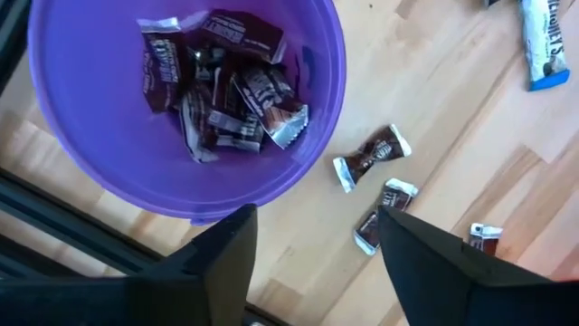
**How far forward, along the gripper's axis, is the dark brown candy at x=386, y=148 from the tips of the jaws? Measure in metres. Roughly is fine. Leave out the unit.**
0.15

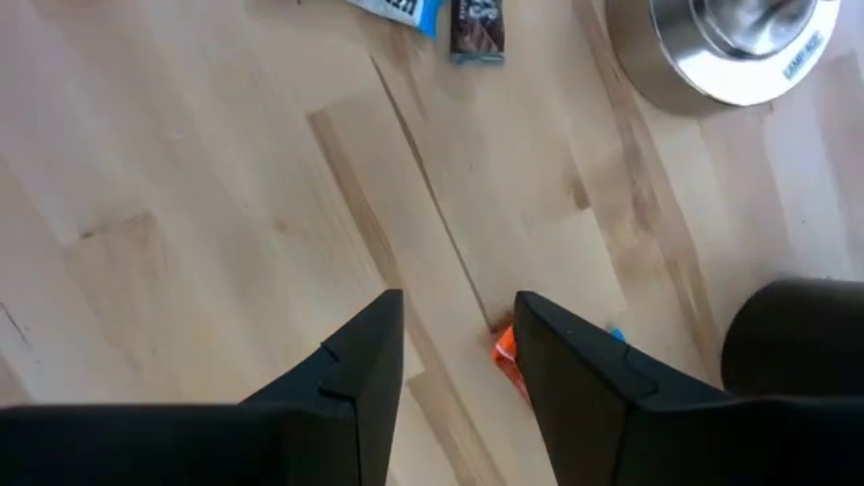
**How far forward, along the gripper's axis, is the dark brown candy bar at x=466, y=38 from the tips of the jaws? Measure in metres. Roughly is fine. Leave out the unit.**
0.15

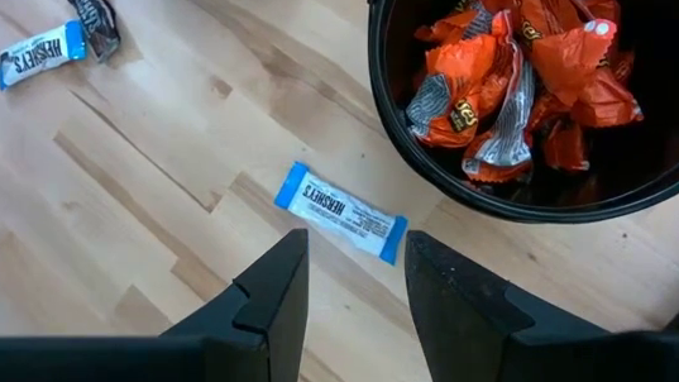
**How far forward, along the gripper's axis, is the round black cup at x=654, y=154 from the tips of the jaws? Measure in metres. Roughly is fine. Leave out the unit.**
0.08

